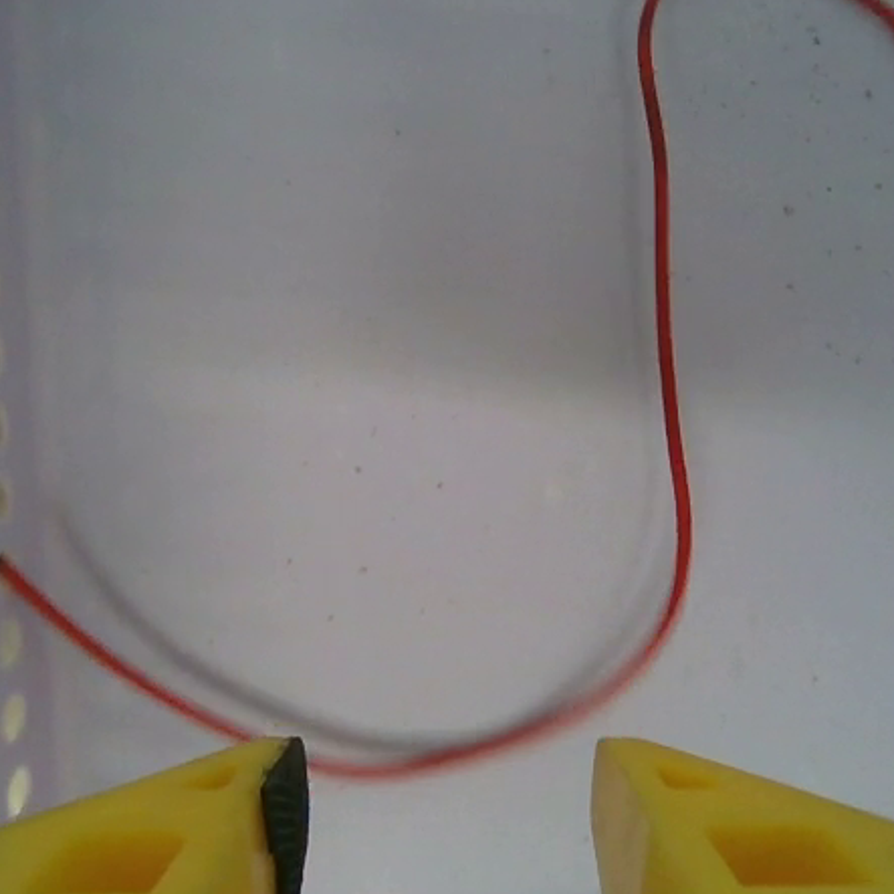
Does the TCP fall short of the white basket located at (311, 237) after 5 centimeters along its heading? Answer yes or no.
Yes
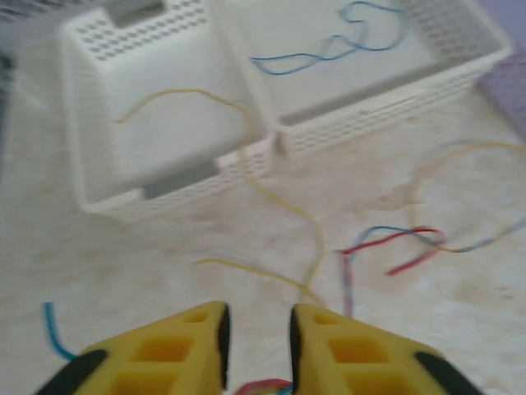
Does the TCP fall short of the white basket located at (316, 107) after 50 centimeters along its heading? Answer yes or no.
No
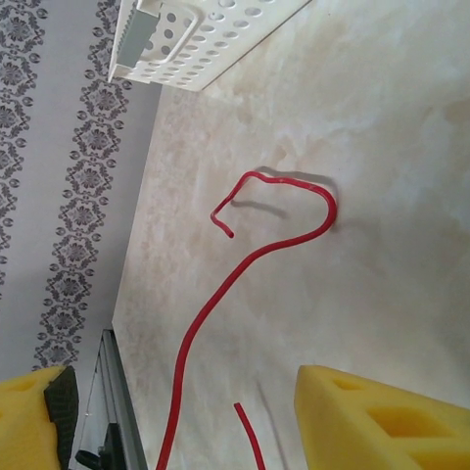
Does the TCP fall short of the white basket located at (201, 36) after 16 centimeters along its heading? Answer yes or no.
Yes
